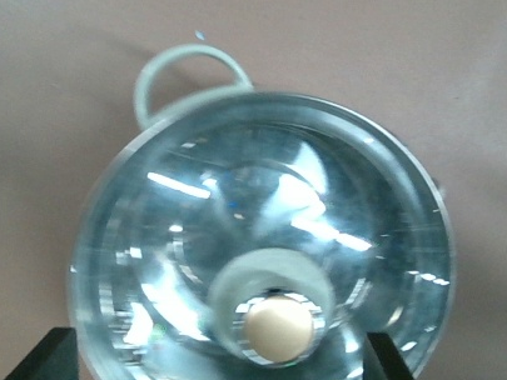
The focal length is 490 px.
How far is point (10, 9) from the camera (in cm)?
38.8
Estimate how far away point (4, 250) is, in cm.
41.7
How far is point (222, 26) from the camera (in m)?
0.404
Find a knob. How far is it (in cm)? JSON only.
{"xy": [279, 328], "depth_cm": 23.6}
